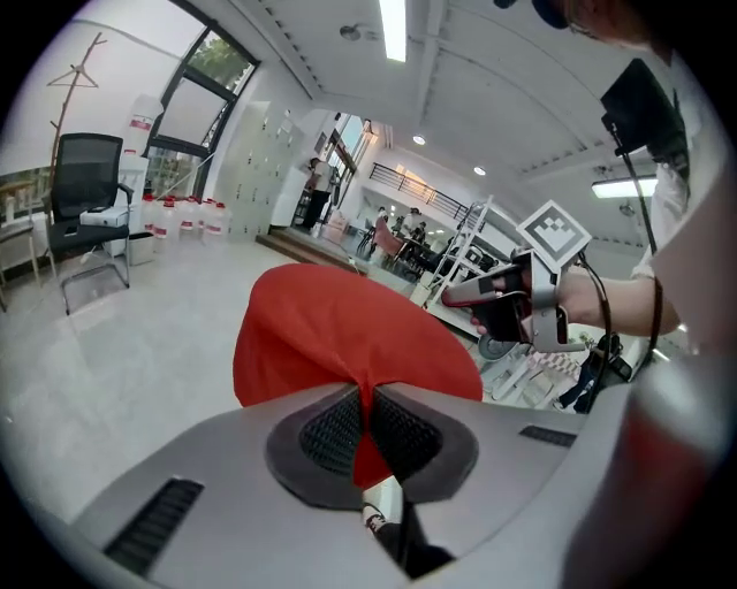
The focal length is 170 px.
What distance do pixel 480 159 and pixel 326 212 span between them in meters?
5.705

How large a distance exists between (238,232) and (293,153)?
1414mm

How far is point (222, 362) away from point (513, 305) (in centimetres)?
110.6

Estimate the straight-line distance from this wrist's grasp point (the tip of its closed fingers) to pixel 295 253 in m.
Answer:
2.542

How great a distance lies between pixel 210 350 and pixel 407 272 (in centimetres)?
344.2

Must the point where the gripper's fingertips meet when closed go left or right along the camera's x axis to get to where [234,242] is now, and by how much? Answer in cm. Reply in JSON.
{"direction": "left", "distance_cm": 173.0}

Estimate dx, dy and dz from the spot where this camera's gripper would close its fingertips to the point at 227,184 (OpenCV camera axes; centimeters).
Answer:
(-163.6, -144.4, 142.2)

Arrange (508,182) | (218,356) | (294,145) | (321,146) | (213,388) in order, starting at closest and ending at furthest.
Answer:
(213,388), (218,356), (294,145), (321,146), (508,182)

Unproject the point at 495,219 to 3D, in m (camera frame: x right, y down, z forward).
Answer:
(1.935, -1.189, 2.041)

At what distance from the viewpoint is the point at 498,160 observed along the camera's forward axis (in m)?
3.976

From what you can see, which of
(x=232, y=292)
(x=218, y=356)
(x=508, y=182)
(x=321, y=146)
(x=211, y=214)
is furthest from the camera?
(x=508, y=182)

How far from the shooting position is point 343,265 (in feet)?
8.652

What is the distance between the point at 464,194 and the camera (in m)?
4.937

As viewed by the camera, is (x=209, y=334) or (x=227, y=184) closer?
(x=209, y=334)

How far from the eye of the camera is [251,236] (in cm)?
220.5

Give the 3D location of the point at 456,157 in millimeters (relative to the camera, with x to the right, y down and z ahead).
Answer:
(3180, -4902, 4503)

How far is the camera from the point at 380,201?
5334 mm

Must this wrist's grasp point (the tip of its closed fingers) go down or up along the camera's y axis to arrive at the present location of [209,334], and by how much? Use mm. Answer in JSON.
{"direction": "down", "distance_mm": 143}

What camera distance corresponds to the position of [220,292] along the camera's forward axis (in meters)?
1.112

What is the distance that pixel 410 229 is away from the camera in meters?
4.429

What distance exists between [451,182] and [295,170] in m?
5.220

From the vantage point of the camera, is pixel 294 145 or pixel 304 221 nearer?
pixel 294 145

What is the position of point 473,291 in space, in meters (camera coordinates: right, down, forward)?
(0.147, -0.011, 0.208)

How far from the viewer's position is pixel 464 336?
259.9 centimetres

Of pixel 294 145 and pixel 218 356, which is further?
pixel 294 145

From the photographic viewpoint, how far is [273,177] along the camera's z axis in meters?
1.979

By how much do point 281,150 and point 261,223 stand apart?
1.096 metres
